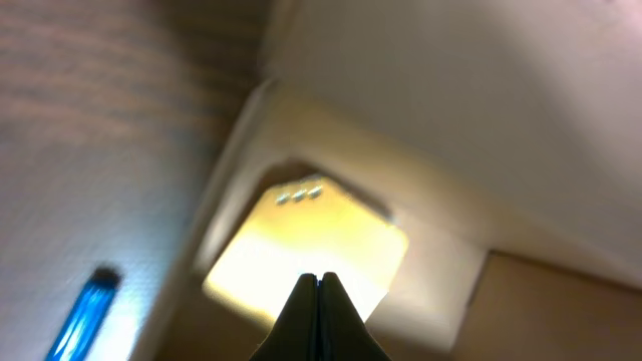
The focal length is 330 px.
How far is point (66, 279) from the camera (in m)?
0.155
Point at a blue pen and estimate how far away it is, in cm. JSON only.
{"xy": [81, 324], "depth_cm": 14.8}
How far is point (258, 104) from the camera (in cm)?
18.0
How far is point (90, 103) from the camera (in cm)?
15.6
